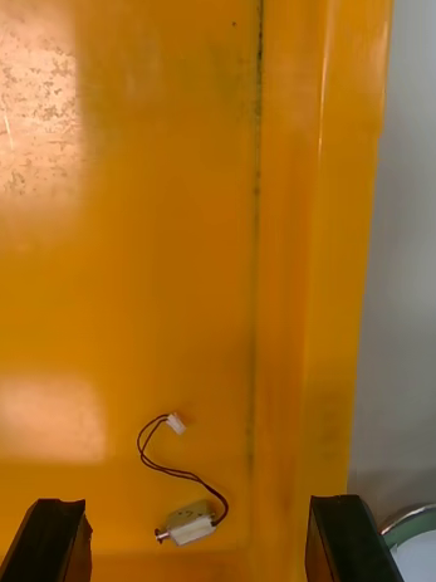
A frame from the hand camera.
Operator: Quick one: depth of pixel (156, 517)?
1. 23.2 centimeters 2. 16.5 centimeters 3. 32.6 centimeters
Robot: 1
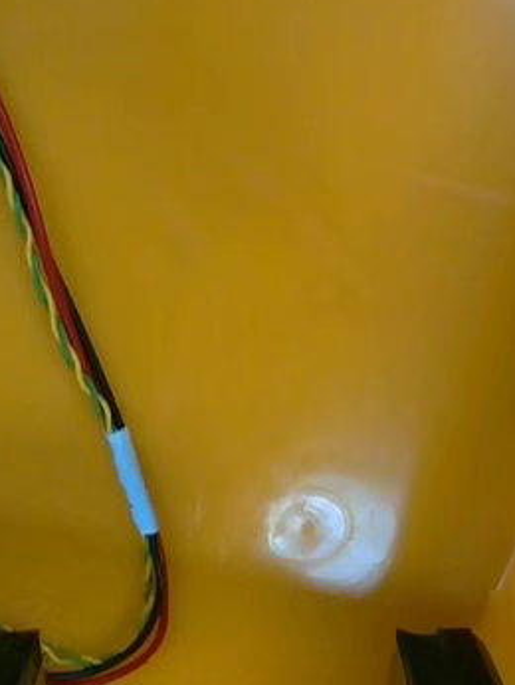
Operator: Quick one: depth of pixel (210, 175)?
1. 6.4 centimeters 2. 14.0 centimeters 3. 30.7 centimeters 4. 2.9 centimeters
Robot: 2
